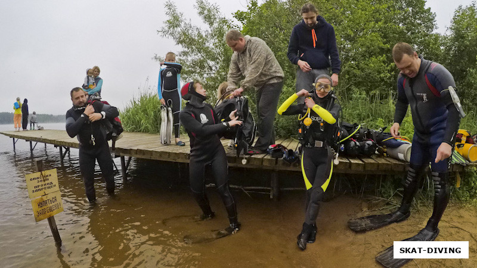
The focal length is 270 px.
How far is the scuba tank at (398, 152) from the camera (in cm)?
379.8
